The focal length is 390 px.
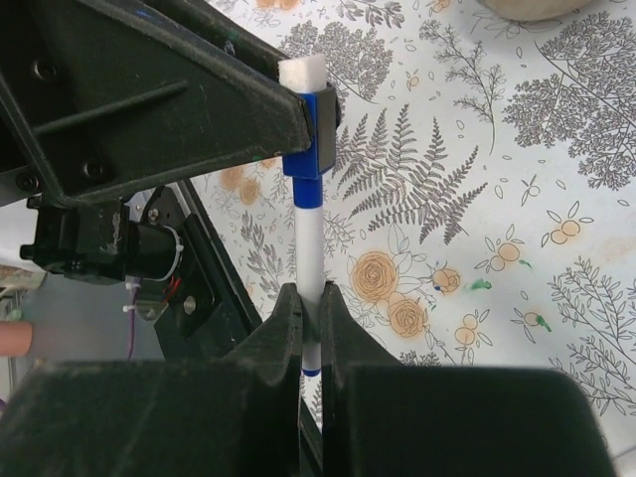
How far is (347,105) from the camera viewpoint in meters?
0.350

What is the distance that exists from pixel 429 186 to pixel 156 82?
0.728 feet

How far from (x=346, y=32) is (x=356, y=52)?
0.029m

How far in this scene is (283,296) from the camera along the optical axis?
126mm

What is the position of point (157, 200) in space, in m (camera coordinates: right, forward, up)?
(-0.211, 0.511, 0.056)

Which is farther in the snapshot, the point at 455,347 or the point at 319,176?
the point at 455,347

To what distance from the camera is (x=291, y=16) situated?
41.9cm

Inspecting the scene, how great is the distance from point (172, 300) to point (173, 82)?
39.0 centimetres

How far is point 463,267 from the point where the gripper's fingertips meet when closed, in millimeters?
151

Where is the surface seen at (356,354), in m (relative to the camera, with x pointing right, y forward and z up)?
(0.008, 0.082, -0.023)

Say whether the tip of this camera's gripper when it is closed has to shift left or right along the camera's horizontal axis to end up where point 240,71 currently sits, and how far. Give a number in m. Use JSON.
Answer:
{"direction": "left", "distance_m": 0.018}

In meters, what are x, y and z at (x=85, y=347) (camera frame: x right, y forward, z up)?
(-0.348, 0.579, -0.156)

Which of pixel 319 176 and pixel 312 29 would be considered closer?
pixel 319 176

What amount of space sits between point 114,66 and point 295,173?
0.059m

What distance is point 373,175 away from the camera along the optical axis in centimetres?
32.0

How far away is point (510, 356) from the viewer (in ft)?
0.777

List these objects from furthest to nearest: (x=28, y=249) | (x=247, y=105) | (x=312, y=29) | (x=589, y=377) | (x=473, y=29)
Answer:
(x=312, y=29) → (x=28, y=249) → (x=473, y=29) → (x=589, y=377) → (x=247, y=105)

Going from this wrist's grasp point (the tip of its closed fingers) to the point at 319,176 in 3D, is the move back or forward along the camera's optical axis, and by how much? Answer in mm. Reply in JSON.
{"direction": "back", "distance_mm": 42}

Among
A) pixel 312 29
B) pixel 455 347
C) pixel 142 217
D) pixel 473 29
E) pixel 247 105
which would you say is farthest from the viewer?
pixel 142 217

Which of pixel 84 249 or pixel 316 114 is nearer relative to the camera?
pixel 316 114

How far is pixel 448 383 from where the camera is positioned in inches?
1.33

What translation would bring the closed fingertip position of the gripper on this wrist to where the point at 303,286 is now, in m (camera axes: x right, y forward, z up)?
(-0.003, -0.020, 0.005)

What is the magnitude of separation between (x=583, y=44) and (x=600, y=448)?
0.958 feet

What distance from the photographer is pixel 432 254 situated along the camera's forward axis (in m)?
0.278

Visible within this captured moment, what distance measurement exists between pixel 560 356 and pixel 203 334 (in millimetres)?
329

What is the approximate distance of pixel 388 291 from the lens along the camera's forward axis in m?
0.294

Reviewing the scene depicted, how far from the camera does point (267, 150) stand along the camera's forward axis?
4.08 inches
